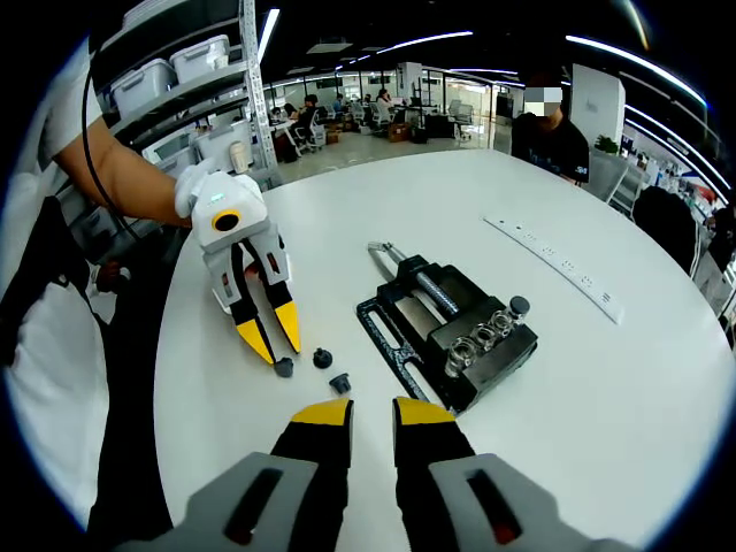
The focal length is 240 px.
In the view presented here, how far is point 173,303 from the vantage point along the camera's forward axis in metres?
0.302

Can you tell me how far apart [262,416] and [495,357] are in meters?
0.205

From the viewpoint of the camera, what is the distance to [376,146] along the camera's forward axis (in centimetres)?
367.3

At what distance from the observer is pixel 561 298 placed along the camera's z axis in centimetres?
25.0

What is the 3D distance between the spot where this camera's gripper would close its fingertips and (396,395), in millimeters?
78

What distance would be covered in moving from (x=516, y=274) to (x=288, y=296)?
0.942 feet

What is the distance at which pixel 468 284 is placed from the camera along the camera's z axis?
273 millimetres

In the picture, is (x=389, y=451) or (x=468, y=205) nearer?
(x=389, y=451)

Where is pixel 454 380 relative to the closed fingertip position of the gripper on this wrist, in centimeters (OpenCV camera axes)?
(6.1, 1.1, 4.5)

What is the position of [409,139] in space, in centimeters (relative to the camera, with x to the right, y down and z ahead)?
(71.1, -266.8, 385.0)

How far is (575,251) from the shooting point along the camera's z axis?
12.54 inches

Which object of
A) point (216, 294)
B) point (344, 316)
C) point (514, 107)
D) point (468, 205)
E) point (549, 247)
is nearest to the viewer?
point (216, 294)

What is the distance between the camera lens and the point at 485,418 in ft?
0.552

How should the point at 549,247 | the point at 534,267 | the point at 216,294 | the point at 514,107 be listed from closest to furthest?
the point at 216,294 < the point at 534,267 < the point at 549,247 < the point at 514,107

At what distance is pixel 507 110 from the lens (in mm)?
3818

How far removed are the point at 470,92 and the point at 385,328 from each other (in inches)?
240.77

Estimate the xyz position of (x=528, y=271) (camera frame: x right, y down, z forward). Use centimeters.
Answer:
(22.1, -1.9, 29.1)

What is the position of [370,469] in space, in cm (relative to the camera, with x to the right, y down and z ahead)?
(0.0, 14.2, 14.9)

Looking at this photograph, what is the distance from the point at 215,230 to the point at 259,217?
0.044 metres

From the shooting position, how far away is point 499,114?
13.333 ft

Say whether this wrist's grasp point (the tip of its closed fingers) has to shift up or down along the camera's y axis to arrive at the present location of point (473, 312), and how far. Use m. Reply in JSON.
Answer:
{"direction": "up", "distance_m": 0.038}

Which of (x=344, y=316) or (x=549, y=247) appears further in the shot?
(x=549, y=247)

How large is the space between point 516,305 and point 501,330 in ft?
0.083

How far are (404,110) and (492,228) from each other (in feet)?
15.355

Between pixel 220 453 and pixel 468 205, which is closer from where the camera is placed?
pixel 220 453

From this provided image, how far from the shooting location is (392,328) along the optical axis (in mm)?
241

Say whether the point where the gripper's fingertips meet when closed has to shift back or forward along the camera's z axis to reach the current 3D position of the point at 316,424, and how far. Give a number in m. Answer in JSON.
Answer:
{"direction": "back", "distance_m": 0.049}
